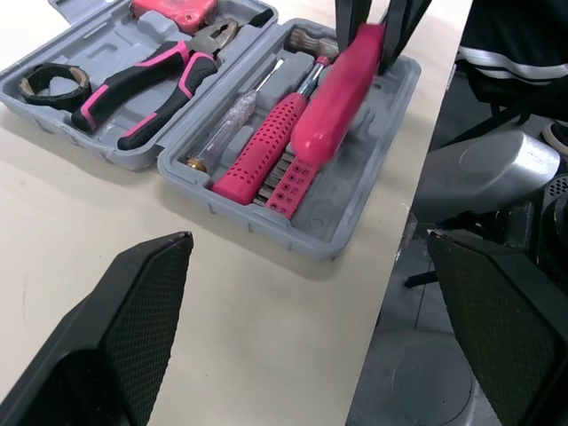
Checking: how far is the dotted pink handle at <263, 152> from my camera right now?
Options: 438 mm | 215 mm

215 mm

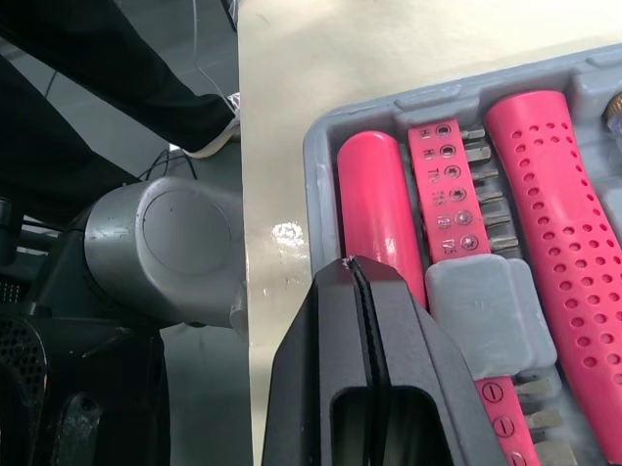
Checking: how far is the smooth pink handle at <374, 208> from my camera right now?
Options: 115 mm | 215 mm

115 mm

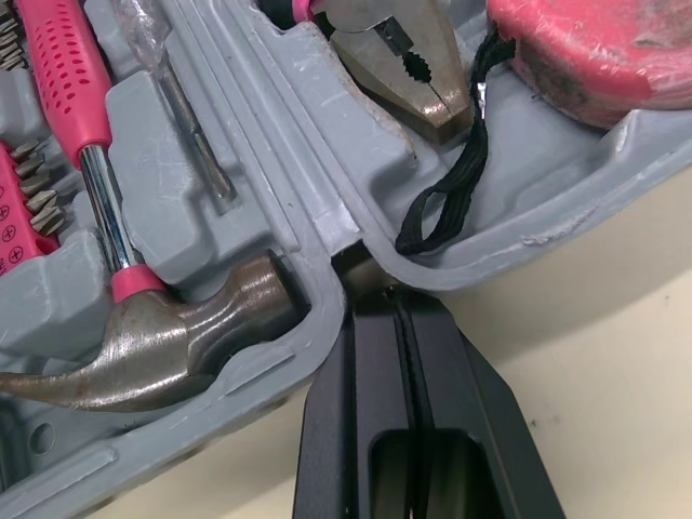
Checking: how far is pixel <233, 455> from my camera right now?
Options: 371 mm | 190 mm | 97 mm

97 mm

